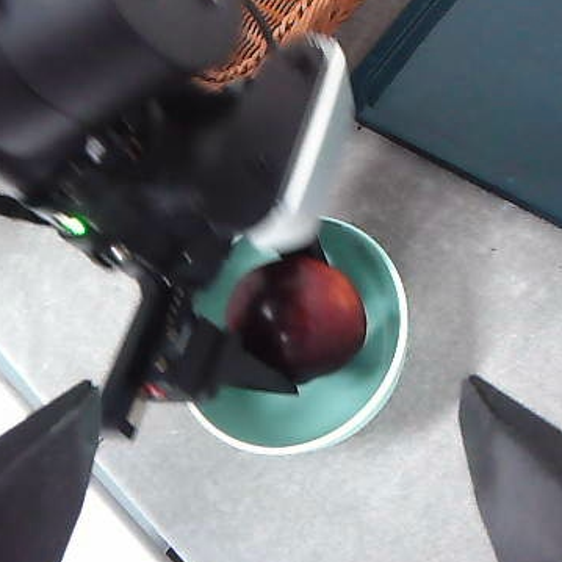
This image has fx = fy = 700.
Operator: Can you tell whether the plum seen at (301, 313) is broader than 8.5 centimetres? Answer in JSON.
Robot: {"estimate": false}
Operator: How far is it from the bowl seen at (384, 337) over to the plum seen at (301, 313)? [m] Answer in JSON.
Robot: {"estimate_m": 0.05}
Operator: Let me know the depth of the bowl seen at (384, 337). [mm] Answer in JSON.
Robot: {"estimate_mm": 338}
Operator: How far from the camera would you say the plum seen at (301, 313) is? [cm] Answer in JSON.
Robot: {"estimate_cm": 31}
